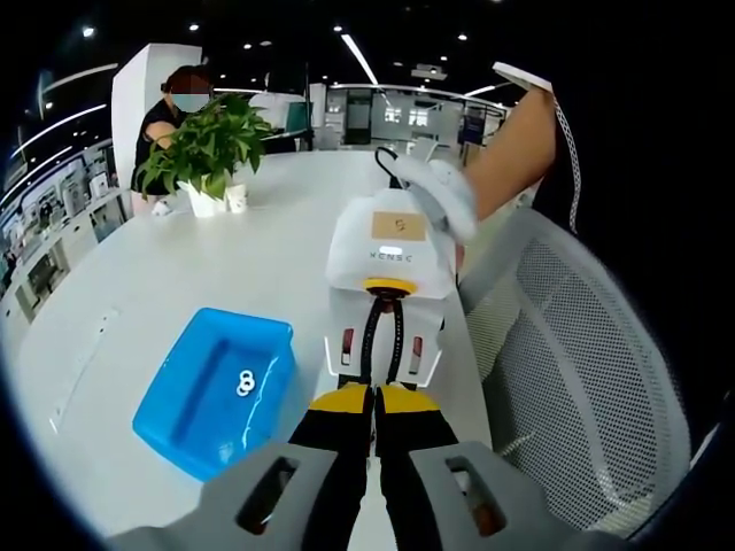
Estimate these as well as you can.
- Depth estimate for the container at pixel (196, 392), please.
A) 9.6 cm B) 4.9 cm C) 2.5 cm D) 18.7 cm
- D
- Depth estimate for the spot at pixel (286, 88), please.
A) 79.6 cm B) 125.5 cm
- B
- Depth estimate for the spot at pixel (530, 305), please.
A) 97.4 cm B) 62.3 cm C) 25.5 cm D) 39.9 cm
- C
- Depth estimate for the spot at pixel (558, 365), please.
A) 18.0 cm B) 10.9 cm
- A
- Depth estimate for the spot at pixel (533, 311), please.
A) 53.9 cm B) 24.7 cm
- B
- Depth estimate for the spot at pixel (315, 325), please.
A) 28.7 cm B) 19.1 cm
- A
